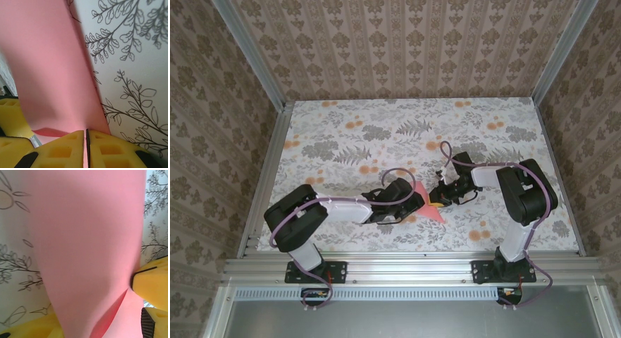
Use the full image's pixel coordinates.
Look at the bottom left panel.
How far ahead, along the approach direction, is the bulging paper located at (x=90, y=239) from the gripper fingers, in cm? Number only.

2

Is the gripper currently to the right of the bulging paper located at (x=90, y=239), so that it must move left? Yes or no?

Yes.

